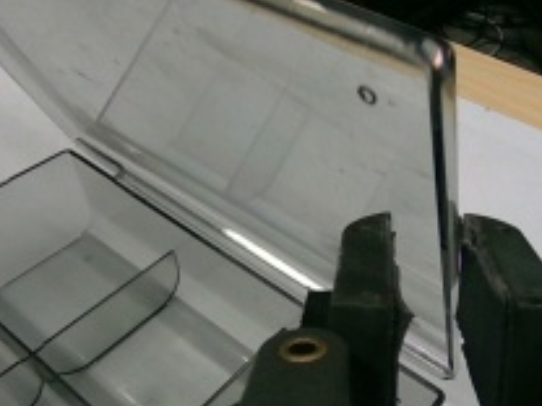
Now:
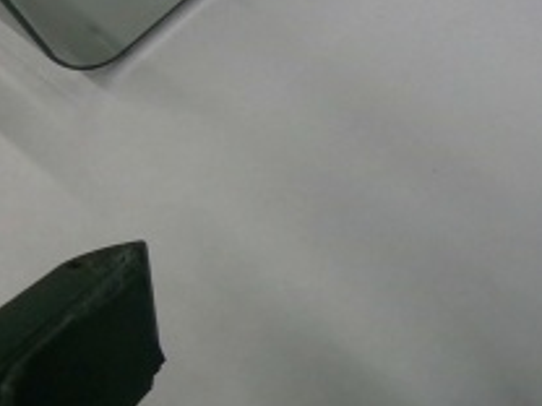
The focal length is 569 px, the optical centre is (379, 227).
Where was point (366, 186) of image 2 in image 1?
out of view
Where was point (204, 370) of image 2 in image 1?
out of view
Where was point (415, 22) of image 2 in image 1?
out of view
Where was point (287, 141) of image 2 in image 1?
out of view
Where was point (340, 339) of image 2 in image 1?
out of view
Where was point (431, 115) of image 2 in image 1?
out of view
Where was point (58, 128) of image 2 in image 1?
out of view
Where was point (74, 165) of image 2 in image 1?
out of view
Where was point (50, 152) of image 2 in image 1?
out of view
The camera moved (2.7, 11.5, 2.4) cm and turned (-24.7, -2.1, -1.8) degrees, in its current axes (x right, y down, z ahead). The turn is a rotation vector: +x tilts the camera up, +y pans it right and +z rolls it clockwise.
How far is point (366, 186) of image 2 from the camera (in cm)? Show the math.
In image 1: out of view, so can't triangulate
Estimated depth ≈ 14.6 cm
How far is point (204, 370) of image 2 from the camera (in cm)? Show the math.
In image 1: out of view, so can't triangulate
Estimated depth ≈ 12.9 cm
